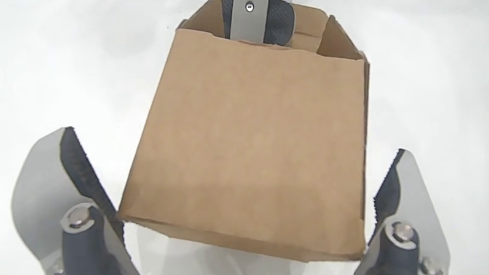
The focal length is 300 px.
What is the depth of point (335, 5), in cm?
24.2
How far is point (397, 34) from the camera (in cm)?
23.3
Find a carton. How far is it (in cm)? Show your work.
Location: (251, 139)
Opposite edges: (152, 103), (366, 145)
Size in pixels = sqrt((366 - 152)**2 + (145 - 103)**2) = 218 px
Physical size ~ 8.5 cm
Depth = focal length * physical size / size in pixels = 300 * 8.5 / 218 = 11.7 cm
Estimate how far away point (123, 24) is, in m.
0.225
